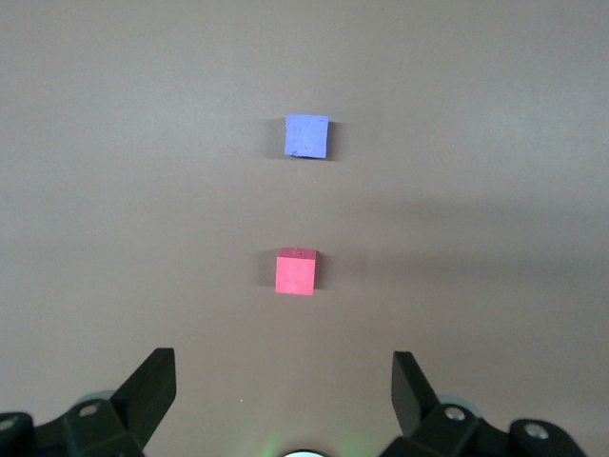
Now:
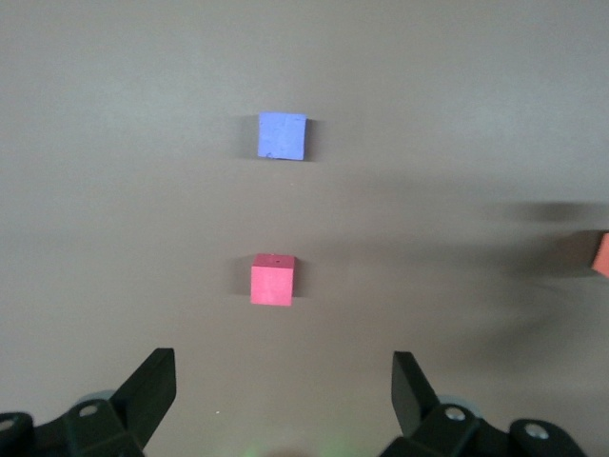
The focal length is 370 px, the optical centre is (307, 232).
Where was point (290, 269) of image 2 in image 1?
[313, 261]
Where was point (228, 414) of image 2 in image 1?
[251, 403]
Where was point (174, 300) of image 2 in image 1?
[203, 291]
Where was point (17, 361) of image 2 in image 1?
[59, 346]
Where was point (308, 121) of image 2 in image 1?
[331, 123]
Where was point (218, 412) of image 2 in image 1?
[241, 401]
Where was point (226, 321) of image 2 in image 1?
[251, 312]
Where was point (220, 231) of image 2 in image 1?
[247, 226]
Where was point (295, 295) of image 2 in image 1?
[317, 287]
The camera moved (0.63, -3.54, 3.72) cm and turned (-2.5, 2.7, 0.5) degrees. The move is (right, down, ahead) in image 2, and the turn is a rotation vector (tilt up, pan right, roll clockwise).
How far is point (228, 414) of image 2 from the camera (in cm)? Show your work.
Same point in image 1: (251, 403)
Lens distortion: small
With the camera's turn undone = (251, 403) rotated by (2.5, -2.7, -0.5) degrees = (236, 386)
Parallax in y = 386 - 414 = -28 px
Pixels from centre = 386 - 232 = 154 px
Depth = (focal length * move down - pixels from centre * move ahead) / parallax = (370 * (-3.54) - 154 * 3.72) / (-28) = (-1309.8 - 572.88) / (-28) = -1882.68 / (-28) = 67.2 cm
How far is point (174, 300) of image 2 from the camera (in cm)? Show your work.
Same point in image 1: (203, 291)
Lens distortion: small
With the camera's turn undone = (203, 291) rotated by (2.5, -2.7, -0.5) degrees = (185, 276)
Parallax in y = 276 - 300 = -24 px
Pixels from centre = 276 - 232 = 44 px
Depth = (focal length * move down - pixels from centre * move ahead) / parallax = (370 * (-3.54) - 44 * 3.72) / (-24) = (-1309.8 - 163.68) / (-24) = -1473.48 / (-24) = 61.4 cm
